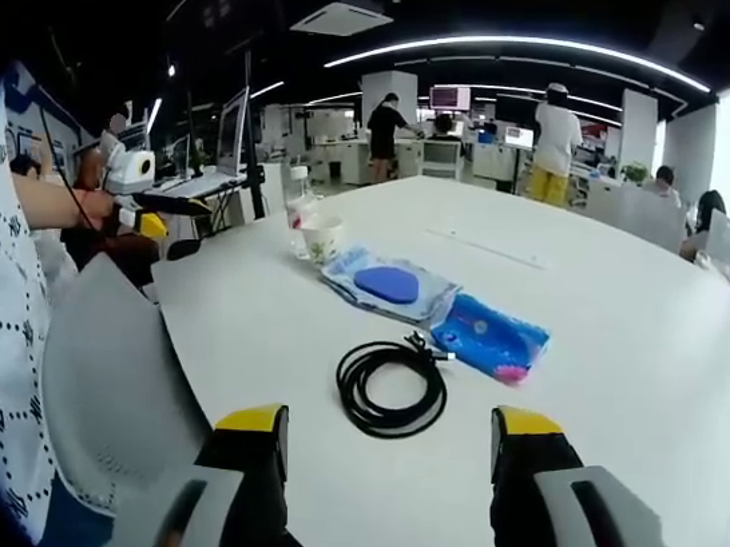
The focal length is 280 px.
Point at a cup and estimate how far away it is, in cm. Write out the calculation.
Location: (326, 236)
Edge pixels: (305, 239), (342, 239)
Span in pixels = 342 - 305 = 37 px
Actual span: about 6.5 cm
Distance from the camera = focal length * actual span / span in pixels = 280 * 6.5 / 37 = 49.2 cm
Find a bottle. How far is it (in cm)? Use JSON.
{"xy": [297, 194], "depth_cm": 47.1}
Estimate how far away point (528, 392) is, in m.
0.268
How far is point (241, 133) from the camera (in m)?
0.568
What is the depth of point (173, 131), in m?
3.395
